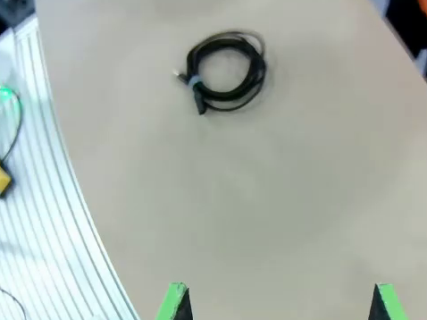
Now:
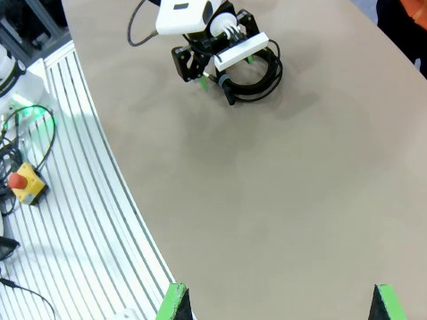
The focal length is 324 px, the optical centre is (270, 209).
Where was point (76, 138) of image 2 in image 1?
[42, 128]
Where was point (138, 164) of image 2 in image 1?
[97, 179]
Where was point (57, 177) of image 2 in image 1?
[23, 169]
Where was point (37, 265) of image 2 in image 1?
[7, 264]
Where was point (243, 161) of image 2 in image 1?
[212, 185]
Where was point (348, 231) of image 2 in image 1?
[323, 272]
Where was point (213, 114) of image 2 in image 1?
[182, 125]
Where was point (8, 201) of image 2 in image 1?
out of view
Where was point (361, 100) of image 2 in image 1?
[356, 118]
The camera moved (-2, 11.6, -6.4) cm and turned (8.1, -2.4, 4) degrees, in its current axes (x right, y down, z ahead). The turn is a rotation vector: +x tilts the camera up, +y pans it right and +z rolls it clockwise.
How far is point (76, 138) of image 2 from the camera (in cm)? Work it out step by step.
In image 1: (42, 128)
Lens distortion: too large to triangulate
Estimated depth ~ 70.8 cm
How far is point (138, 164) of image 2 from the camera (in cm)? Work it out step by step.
In image 1: (97, 179)
Lens distortion: too large to triangulate
Estimated depth ~ 53.6 cm
